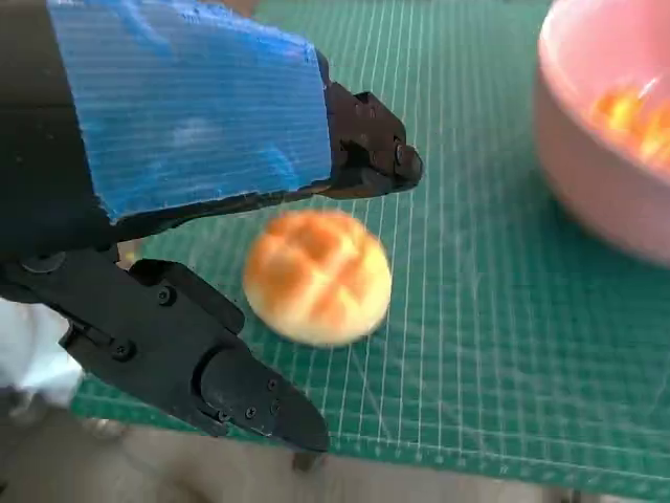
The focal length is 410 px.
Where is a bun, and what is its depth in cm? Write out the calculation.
Pixel: (317, 279)
Edge pixels: (243, 278), (392, 278)
Size in pixels = 392 - 243 = 149 px
Physical size: about 7.3 cm
Distance = focal length * physical size / size in pixels = 410 * 7.3 / 149 = 20.1 cm
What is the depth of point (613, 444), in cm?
18.5
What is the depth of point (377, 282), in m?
0.195
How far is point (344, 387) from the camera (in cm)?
20.8
